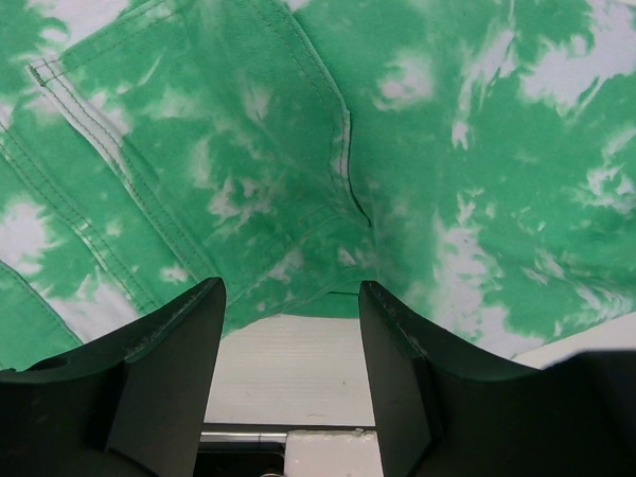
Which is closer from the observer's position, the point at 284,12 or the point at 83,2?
the point at 284,12

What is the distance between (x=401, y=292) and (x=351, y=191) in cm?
4.7

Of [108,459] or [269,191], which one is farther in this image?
[269,191]

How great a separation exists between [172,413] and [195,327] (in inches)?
0.97

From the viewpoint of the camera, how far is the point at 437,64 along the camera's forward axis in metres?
0.171

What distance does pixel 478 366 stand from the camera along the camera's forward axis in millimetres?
72

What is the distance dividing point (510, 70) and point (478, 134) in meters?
0.036

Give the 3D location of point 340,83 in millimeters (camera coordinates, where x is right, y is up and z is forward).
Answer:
(8, 58, 154)

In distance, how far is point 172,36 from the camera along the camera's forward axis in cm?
19.6

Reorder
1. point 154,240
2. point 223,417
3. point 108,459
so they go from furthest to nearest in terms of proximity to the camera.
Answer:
point 223,417, point 154,240, point 108,459

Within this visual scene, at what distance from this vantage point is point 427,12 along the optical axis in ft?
0.554

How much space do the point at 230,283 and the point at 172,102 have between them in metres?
0.105

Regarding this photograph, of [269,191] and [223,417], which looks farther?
[223,417]

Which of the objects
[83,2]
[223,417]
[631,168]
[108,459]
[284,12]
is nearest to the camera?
[108,459]

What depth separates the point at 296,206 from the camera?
24.5 cm

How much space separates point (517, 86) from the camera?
21.3cm

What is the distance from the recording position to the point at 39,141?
0.654 ft

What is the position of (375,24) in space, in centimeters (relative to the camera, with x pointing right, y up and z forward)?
(2.2, 8.3, 16.1)

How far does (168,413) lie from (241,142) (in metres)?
0.163

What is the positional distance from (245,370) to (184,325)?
0.209m

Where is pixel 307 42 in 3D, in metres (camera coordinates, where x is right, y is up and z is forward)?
(-0.004, 0.074, 0.155)

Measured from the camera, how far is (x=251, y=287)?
24.9 centimetres

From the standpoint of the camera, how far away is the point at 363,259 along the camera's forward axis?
0.834 feet
